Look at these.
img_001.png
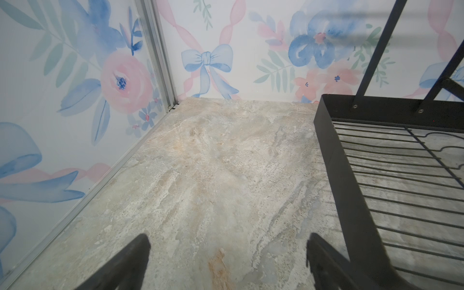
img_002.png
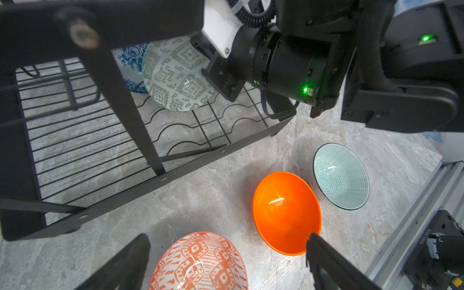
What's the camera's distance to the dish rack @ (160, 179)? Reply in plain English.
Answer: 22.2 cm from the camera.
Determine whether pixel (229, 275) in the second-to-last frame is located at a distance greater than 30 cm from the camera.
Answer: No
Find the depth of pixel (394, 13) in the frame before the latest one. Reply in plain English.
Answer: 21.7 cm from the camera.
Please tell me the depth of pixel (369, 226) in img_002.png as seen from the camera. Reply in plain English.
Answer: It's roughly 33.0 cm from the lens.
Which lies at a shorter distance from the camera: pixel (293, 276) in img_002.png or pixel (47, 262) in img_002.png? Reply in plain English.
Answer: I'd say pixel (47, 262) in img_002.png.
